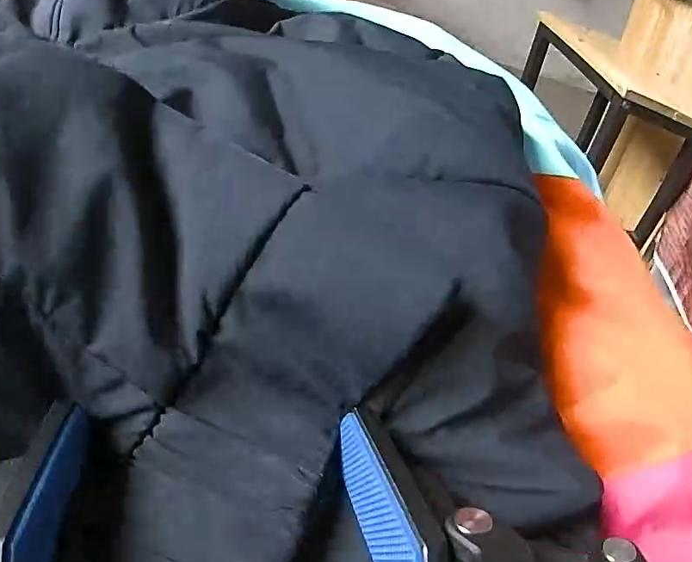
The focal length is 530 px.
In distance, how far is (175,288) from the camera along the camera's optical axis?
0.106 meters

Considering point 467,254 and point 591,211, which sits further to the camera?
point 591,211

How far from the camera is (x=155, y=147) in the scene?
119 mm

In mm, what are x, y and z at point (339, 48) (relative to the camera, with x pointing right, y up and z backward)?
(1, 88, -188)

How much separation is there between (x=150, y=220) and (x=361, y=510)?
74mm

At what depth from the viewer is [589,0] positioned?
5.169 feet

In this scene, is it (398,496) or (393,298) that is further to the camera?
(393,298)

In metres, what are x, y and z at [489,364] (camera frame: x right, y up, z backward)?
(0.033, -0.019, -0.117)

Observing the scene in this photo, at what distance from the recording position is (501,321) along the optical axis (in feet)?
0.406

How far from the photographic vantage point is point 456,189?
141 millimetres

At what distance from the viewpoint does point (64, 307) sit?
0.311ft

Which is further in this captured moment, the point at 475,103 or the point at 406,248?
the point at 475,103

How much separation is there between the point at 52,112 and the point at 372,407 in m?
0.097

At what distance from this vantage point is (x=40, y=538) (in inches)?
2.58

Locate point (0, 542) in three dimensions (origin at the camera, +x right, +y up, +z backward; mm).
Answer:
(-46, -38, -56)

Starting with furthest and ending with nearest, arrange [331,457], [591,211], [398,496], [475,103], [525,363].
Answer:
[591,211]
[475,103]
[525,363]
[331,457]
[398,496]

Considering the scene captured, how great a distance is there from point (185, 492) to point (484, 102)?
16.4 centimetres

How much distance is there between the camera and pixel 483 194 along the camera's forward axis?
143mm

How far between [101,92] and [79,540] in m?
0.102

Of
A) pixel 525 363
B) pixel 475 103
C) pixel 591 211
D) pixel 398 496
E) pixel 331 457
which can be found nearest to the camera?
pixel 398 496

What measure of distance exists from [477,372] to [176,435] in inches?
2.61

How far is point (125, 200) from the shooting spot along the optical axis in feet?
0.342

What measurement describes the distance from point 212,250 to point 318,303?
2.5cm
